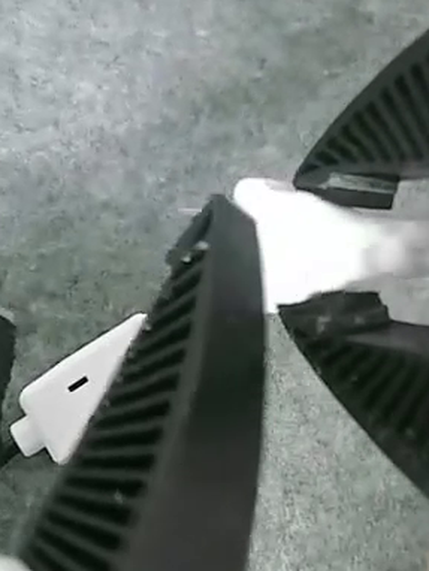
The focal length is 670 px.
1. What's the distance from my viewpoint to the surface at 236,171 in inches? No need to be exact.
Looks like 10 in.
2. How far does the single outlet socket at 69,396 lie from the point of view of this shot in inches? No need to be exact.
Approximately 9 in.
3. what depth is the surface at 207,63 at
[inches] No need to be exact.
About 10 in.
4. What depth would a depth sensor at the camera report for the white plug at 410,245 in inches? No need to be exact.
Maybe 5 in.
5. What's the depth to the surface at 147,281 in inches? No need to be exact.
10 in, roughly.
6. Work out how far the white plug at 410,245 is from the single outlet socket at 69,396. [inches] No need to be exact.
Best guess: 5 in.
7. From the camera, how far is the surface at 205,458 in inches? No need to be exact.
It's 3 in away.
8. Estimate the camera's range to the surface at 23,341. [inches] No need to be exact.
Approximately 9 in.
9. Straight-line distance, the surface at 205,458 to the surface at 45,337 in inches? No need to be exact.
About 6 in, straight-line.
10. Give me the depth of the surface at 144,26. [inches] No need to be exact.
It's about 10 in away.
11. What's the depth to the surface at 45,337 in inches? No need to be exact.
I'd say 9 in.
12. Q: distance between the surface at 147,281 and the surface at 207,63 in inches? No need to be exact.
4 in or so.
